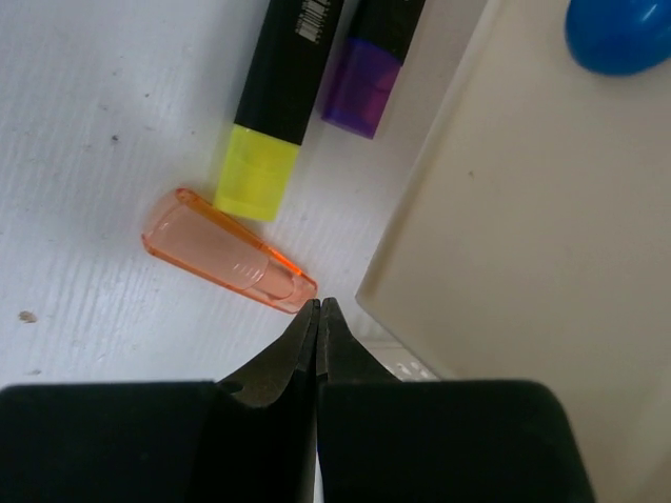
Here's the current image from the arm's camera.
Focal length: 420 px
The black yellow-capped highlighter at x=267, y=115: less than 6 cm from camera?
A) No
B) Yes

A

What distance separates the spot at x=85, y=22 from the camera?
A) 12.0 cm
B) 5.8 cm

A

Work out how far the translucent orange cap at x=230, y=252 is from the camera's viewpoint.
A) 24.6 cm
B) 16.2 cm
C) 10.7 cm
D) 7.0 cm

B

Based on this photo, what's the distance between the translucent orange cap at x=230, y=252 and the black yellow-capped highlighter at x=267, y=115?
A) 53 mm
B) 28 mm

A

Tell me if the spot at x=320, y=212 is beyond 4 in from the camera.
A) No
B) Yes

B

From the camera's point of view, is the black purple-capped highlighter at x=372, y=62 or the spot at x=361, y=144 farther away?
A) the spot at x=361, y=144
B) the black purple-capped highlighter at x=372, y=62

A

